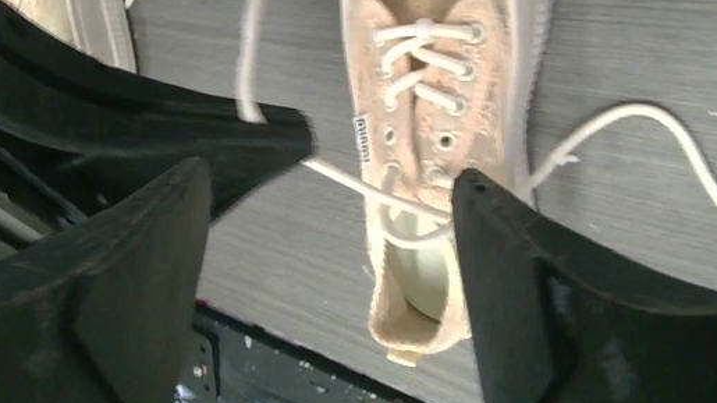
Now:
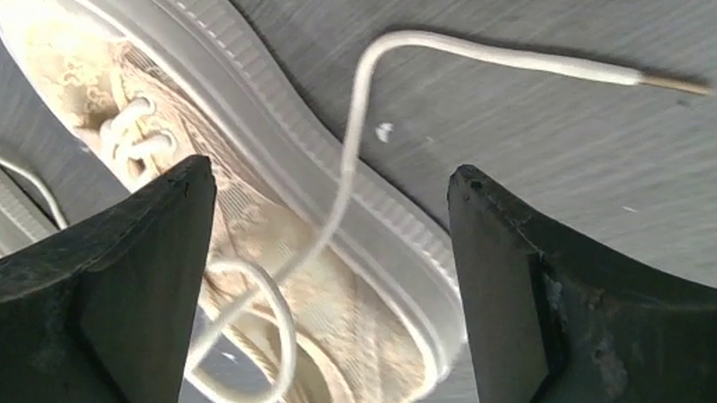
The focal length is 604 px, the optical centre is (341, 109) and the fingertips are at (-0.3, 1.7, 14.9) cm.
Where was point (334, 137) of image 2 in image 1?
[527, 133]
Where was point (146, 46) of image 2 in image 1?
[513, 0]
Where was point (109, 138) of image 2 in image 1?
[415, 32]
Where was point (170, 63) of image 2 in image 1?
[517, 23]
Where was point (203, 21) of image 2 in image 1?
[541, 6]
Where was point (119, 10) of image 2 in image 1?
out of view
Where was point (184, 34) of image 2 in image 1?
[530, 7]
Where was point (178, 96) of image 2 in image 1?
[504, 50]
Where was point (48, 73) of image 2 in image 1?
out of view
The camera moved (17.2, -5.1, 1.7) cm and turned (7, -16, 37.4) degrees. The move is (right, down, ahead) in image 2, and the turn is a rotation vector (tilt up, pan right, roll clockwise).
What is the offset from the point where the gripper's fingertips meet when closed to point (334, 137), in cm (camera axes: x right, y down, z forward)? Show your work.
Same point in image 1: (527, 133)
Lens distortion: small
Corrected for the turn = (527, 133) rotated by (-7, 16, -37.4) degrees = (719, 18)
Parallax in x = 719 − 334 = 385 px
Pixels from centre = 719 − 341 = 378 px
Depth = (focal length × move right − pixels from centre × move ahead) ÷ parallax = (604 × 17.2 − 378 × 1.7) ÷ 385 = (10388.8 − 642.6) ÷ 385 = 9746.2 ÷ 385 = 25.3 cm
Right of the camera = (x − centre x) × depth ÷ focal length = (334 − 341) × 25.3 ÷ 604 = -0.3 cm
Down from the camera = (y − centre y) × depth ÷ focal length = (137 − 109) × 25.3 ÷ 604 = 1.2 cm
Offset = (right, down, depth) − fingertips = (-0.3, 1.2, 25.3) − (-0.3, 1.7, 14.9) = (0.0, -0.5, 10.4) cm
Would closing now pinch that exact spot? no
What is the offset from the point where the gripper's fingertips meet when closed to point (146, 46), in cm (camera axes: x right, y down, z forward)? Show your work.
Same point in image 1: (513, 0)
Lens distortion: small
Corrected for the turn = (513, 0) rotated by (-7, 16, -37.4) degrees = (604, -81)
Parallax in x = 604 − 146 = 458 px
Pixels from centre = 604 − 341 = 263 px
Depth = (focal length × move right − pixels from centre × move ahead) ÷ parallax = (604 × 17.2 − 263 × 1.7) ÷ 458 = (10388.8 − 447.1) ÷ 458 = 9941.7 ÷ 458 = 21.7 cm
Right of the camera = (x − centre x) × depth ÷ focal length = (146 − 341) × 21.7 ÷ 604 = -7.0 cm
Down from the camera = (y − centre y) × depth ÷ focal length = (46 − 109) × 21.7 ÷ 604 = -2.3 cm
Offset = (right, down, depth) − fingertips = (-7.0, -2.3, 21.7) − (-0.3, 1.7, 14.9) = (-6.7, -4.0, 6.8) cm
Would closing now pinch that exact spot? no
